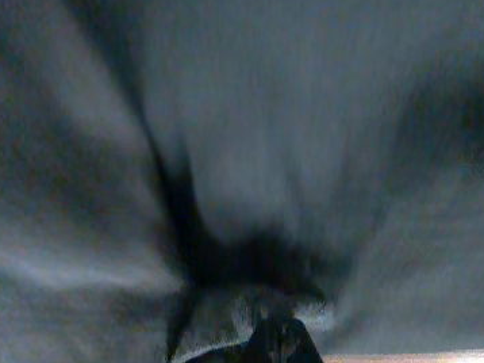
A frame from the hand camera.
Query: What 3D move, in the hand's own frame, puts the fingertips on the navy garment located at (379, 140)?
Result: right 2.7 cm, then up 3.0 cm, then forward 4.5 cm
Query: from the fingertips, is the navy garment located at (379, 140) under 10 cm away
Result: yes
